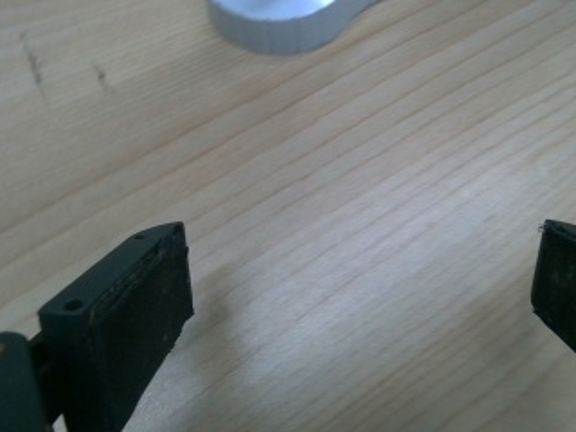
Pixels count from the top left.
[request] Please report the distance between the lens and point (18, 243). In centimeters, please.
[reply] Roughly 12.1 centimeters.
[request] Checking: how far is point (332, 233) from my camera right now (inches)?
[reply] Looks like 4.6 inches.
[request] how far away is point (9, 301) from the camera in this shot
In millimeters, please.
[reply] About 114 millimeters.
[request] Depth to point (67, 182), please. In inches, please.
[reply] Roughly 5.1 inches.
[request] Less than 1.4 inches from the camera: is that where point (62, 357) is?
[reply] No
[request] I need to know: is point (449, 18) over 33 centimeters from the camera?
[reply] No
